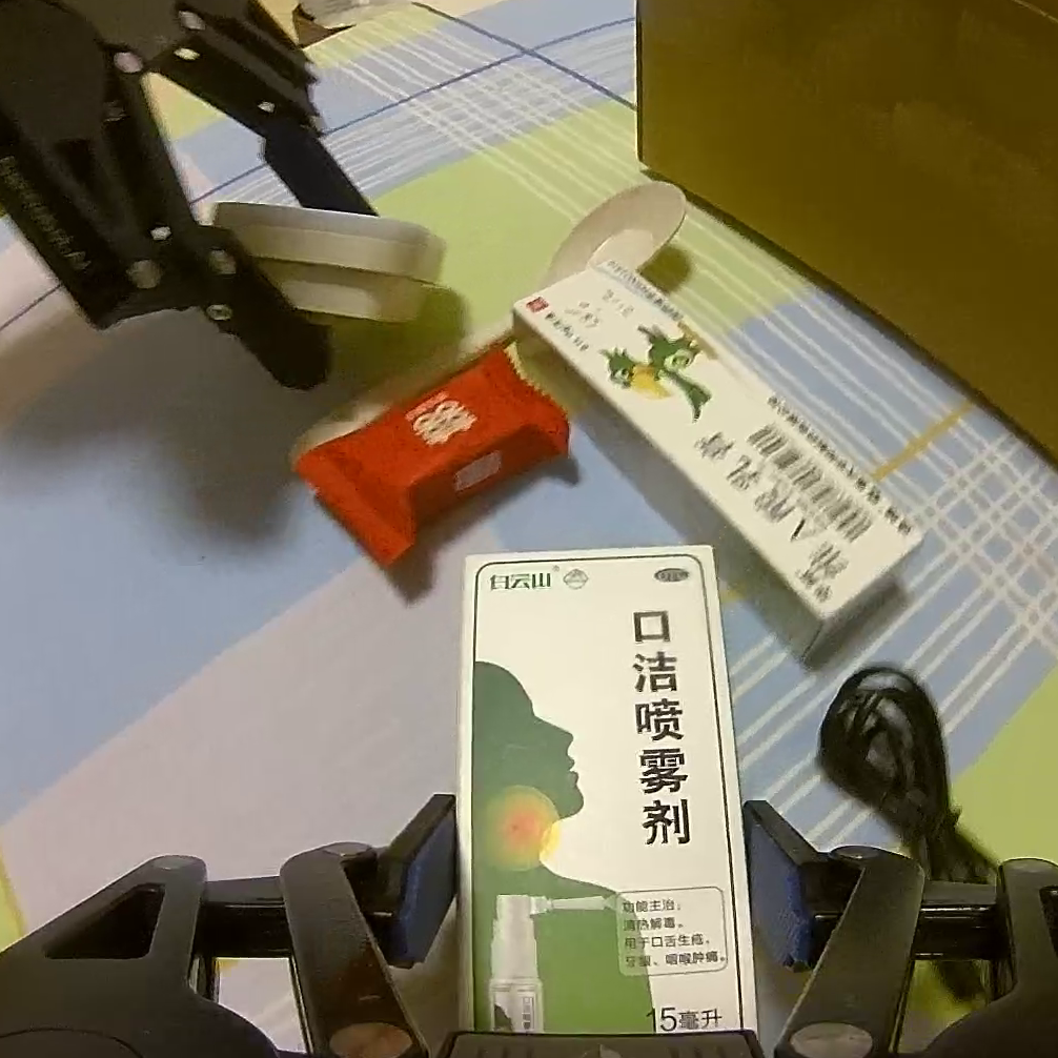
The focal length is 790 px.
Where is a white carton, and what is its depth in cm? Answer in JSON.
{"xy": [604, 861], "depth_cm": 12.7}
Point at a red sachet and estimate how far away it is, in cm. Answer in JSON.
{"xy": [429, 452], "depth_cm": 19.1}
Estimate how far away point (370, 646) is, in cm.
19.7
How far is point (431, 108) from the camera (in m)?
0.304
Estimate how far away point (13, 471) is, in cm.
22.3
